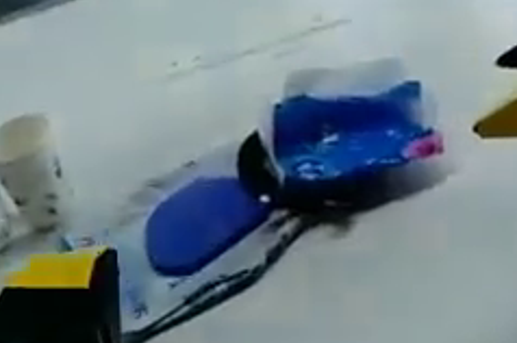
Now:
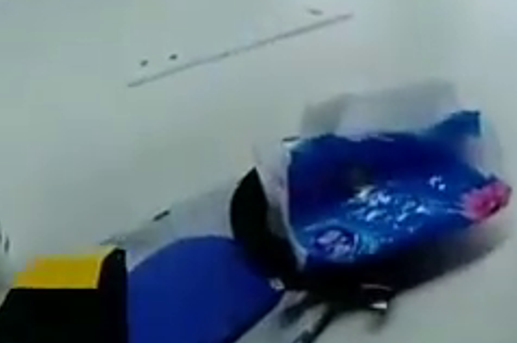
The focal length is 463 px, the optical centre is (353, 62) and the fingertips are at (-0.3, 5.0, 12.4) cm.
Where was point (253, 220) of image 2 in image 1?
[253, 163]
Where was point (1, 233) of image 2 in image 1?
[65, 182]
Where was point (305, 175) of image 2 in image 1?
[285, 124]
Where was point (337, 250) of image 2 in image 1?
[309, 176]
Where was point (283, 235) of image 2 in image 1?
[271, 168]
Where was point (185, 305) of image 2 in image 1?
[199, 219]
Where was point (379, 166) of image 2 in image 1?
[344, 119]
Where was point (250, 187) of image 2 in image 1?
[253, 142]
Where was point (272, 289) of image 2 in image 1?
[262, 204]
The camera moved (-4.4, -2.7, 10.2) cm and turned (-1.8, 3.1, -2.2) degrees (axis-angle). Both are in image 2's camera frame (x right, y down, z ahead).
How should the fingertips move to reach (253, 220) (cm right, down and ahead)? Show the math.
Same point in image 1: (253, 163)
Lens distortion: too large to triangulate
Depth ≈ 25.4 cm
Right of the camera ≈ -5.9 cm
Down from the camera ≈ 9.2 cm
Offset = (right, down, depth) - fingertips = (-5.9, 9.2, 25.4) - (-0.3, 5.0, 12.4) = (-5.6, 4.2, 13.0) cm
Between the fingers? no
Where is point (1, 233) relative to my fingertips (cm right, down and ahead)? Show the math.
Same point in image 1: (65, 182)
Lens distortion: too large to triangulate
Depth ≈ 21.5 cm
Right of the camera ≈ -22.5 cm
Down from the camera ≈ 10.9 cm
Offset = (right, down, depth) - fingertips = (-22.5, 10.9, 21.5) - (-0.3, 5.0, 12.4) = (-22.2, 5.9, 9.1) cm
Between the fingers? no
